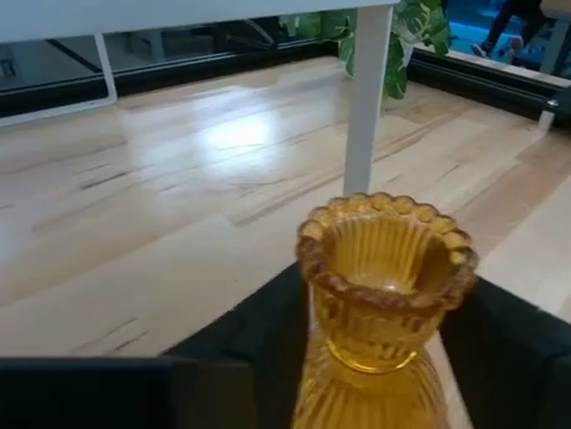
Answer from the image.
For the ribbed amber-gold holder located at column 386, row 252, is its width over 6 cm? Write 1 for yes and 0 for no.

0

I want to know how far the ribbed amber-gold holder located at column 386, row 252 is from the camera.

10.7 cm.

